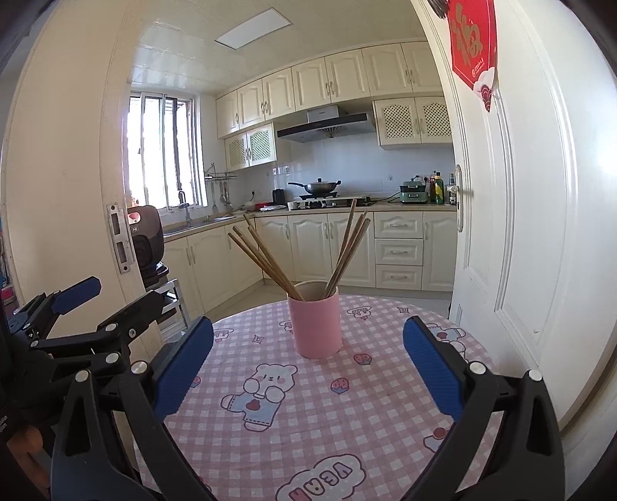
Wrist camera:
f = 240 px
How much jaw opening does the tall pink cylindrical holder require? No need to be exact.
3 inches
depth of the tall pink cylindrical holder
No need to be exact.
13 inches
